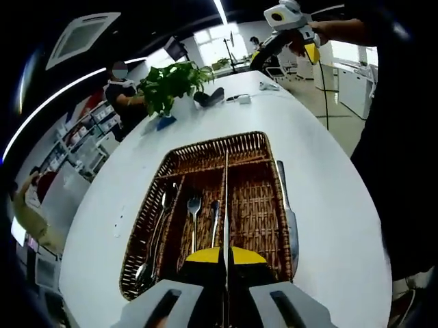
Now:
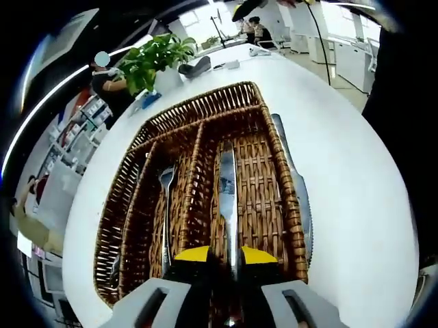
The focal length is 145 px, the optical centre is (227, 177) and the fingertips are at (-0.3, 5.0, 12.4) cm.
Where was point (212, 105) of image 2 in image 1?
[229, 147]
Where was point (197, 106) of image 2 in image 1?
[216, 146]
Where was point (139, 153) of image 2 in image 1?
[164, 180]
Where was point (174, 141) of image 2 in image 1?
[198, 176]
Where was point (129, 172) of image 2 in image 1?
[155, 196]
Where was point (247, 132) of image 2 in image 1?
[257, 176]
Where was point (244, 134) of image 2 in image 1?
[255, 179]
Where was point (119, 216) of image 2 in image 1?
[145, 231]
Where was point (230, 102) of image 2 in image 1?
[244, 146]
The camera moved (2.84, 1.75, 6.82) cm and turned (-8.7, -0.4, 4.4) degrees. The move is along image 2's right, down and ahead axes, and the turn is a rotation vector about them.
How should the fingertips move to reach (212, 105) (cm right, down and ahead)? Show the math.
Match in image 1: (229, 147)
Lens distortion: too large to triangulate
Depth by eye ≈ 25.3 cm
Right of the camera ≈ -2.9 cm
Down from the camera ≈ -13.8 cm
Offset = (right, down, depth) − fingertips = (-2.9, -13.8, 25.3) − (-0.3, 5.0, 12.4) = (-2.6, -18.8, 12.9) cm
Would closing now pinch that exact spot? no
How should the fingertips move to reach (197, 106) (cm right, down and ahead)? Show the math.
Match in image 1: (216, 146)
Lens distortion: too large to triangulate
Depth by eye ≈ 25.5 cm
Right of the camera ≈ -5.9 cm
Down from the camera ≈ -13.7 cm
Offset = (right, down, depth) − fingertips = (-5.9, -13.7, 25.5) − (-0.3, 5.0, 12.4) = (-5.6, -18.7, 13.1) cm
Would closing now pinch that exact spot? no
